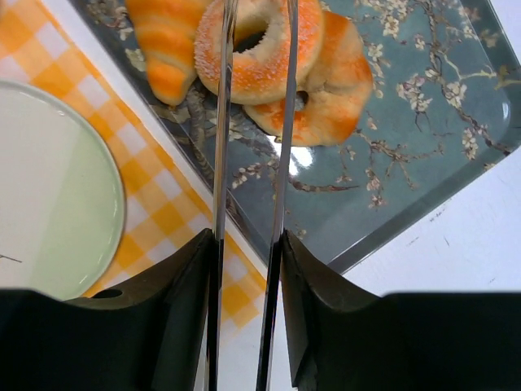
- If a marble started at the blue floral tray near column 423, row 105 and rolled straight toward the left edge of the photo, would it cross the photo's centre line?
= yes
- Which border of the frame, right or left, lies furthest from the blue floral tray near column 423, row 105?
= left
